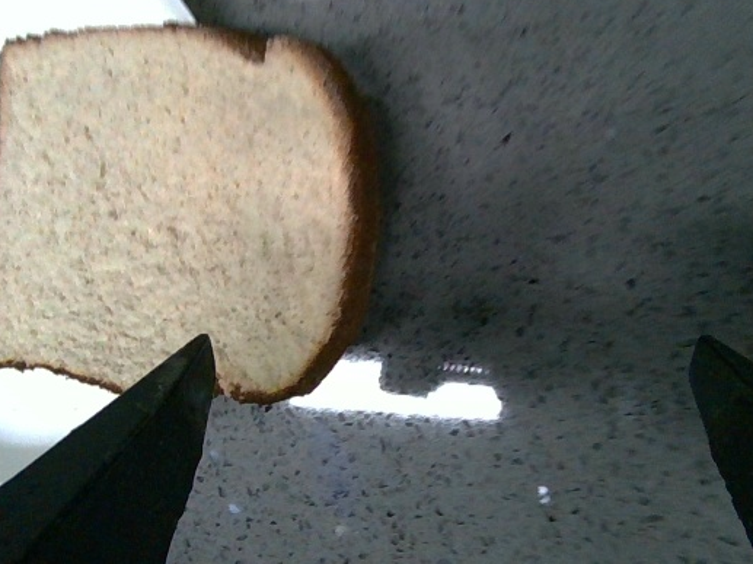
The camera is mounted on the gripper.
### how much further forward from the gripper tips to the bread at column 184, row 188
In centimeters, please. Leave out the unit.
6.3

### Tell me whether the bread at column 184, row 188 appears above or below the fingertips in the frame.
above

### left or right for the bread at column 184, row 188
left

